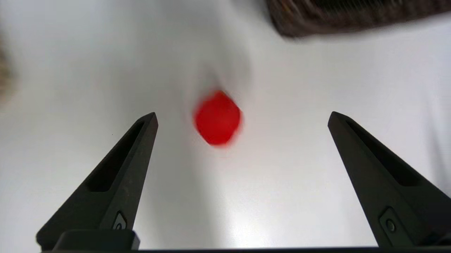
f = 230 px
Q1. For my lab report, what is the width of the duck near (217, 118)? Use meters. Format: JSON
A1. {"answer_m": 0.042}

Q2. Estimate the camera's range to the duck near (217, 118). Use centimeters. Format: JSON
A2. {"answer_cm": 19.5}

